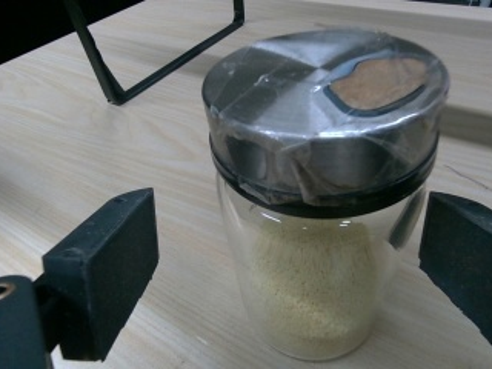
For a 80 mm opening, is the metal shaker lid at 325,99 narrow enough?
Yes.
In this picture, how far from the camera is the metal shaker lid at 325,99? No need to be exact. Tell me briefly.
65 mm, roughly.
